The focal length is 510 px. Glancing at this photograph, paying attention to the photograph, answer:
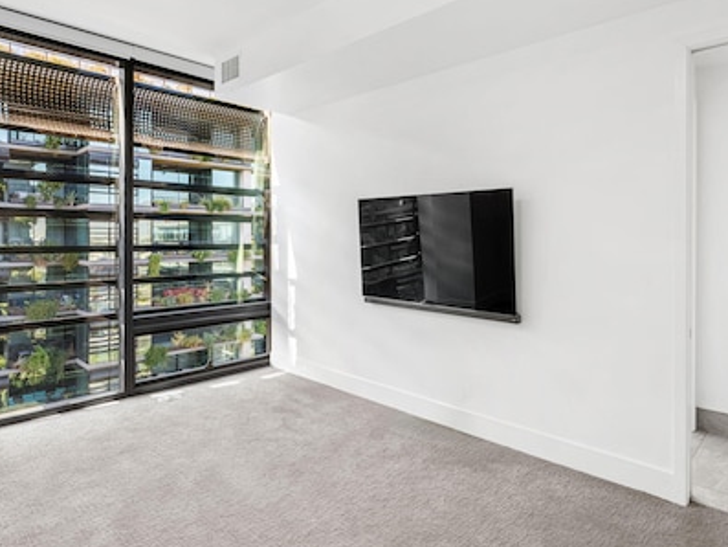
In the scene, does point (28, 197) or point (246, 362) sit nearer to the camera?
point (28, 197)

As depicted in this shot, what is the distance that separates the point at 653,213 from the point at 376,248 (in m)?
2.00

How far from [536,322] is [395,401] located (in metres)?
1.41

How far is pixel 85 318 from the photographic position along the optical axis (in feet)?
13.9

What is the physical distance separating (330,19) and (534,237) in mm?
1888

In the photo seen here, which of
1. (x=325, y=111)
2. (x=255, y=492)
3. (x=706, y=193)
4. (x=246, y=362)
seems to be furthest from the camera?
(x=246, y=362)

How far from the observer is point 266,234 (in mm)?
5239

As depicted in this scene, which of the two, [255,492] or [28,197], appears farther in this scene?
[28,197]

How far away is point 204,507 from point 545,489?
5.74ft

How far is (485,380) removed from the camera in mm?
3386

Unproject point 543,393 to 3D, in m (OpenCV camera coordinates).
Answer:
(1.10, 0.72, 3.07)

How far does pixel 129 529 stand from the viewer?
251 cm

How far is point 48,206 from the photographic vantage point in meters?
3.97

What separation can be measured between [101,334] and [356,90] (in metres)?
2.87

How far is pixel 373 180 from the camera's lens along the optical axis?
4.03 meters

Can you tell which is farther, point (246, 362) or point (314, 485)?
point (246, 362)

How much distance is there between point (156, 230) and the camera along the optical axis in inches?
181

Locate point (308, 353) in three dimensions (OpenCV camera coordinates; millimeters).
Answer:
(-493, 720, 4831)

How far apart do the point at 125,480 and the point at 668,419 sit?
2.91 metres

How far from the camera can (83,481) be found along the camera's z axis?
2987 mm

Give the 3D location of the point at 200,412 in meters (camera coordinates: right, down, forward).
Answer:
(-1.22, 1.03, 4.04)

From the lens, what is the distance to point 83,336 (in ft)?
14.0

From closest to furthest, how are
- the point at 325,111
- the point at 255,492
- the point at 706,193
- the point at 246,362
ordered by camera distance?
the point at 255,492 → the point at 706,193 → the point at 325,111 → the point at 246,362
